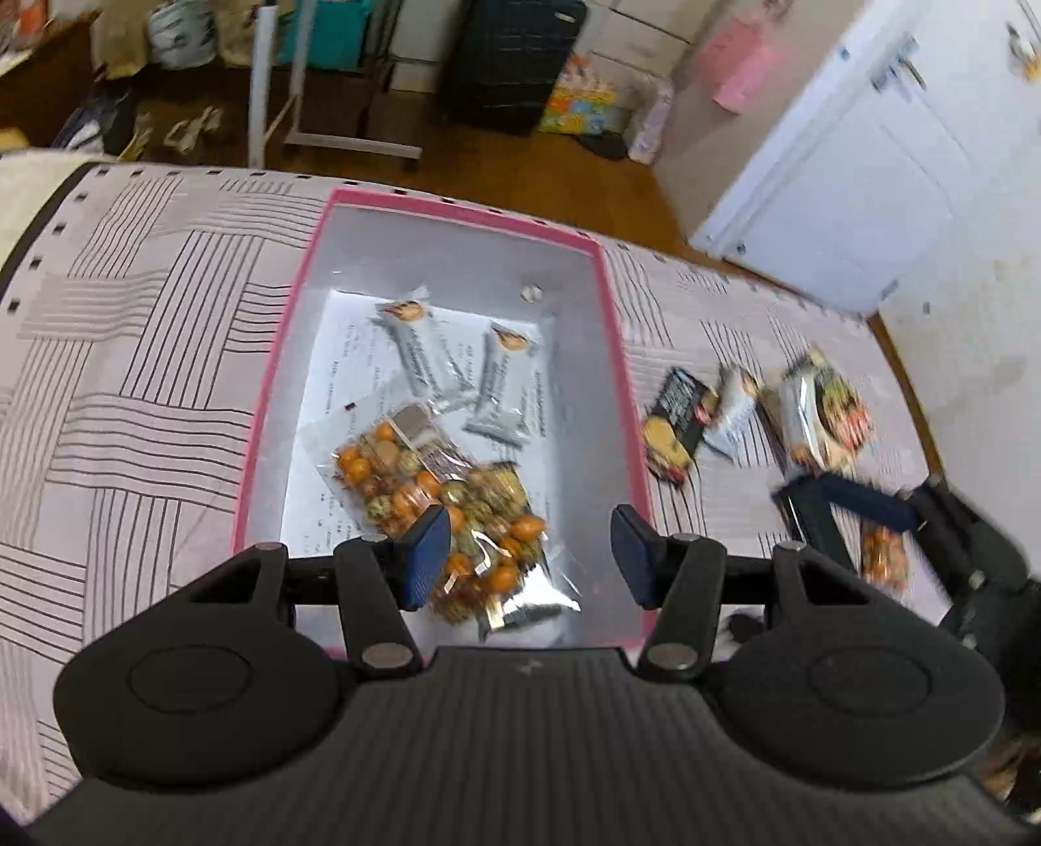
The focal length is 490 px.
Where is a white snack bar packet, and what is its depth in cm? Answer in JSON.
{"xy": [435, 377], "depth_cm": 35.5}
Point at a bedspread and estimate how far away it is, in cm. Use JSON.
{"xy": [146, 298], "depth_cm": 31.2}
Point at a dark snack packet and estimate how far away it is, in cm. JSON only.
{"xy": [684, 407], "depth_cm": 43.6}
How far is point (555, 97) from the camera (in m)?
1.439
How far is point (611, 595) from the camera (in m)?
0.269
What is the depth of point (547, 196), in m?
1.358
